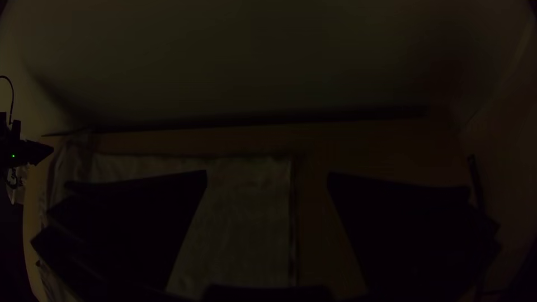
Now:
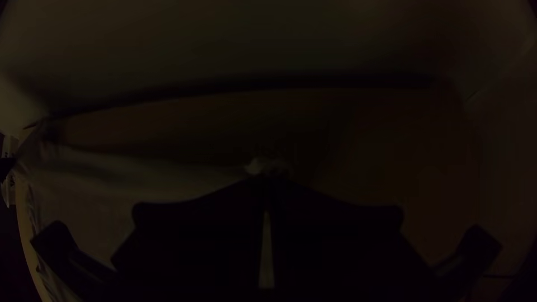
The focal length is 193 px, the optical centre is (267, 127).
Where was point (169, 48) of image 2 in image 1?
[201, 86]
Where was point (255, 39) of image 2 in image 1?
[270, 83]
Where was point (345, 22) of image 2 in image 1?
[340, 67]
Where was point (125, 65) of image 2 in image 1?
[160, 95]
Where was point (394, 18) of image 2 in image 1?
[380, 59]
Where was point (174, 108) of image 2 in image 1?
[202, 135]
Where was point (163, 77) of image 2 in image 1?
[192, 109]
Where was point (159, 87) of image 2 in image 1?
[188, 118]
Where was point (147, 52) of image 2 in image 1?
[182, 87]
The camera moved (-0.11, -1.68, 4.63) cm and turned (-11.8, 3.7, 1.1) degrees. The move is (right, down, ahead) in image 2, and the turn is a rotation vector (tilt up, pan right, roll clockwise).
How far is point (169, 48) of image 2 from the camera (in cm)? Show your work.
In image 1: (201, 86)
Lens distortion: too large to triangulate
Depth by eye ≈ 16.4 cm
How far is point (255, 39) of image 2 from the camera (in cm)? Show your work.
In image 1: (270, 83)
Lens distortion: too large to triangulate
Depth by eye ≈ 17.0 cm
